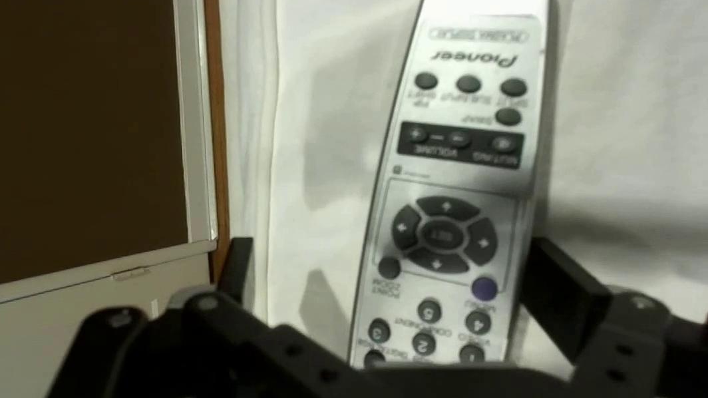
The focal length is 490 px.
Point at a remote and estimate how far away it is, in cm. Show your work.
Location: (454, 196)
Endpoints: (382, 152), (534, 179)
Size in pixels = sqrt((534 - 382)^2 + (179 - 152)^2) = 154 px
Actual size ≈ 4.3 cm
Depth = focal length * actual size / size in pixels = 490 * 4.3 / 154 = 13.7 cm
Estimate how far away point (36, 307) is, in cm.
101.2
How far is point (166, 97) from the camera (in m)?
1.24
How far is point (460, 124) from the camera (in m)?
0.14
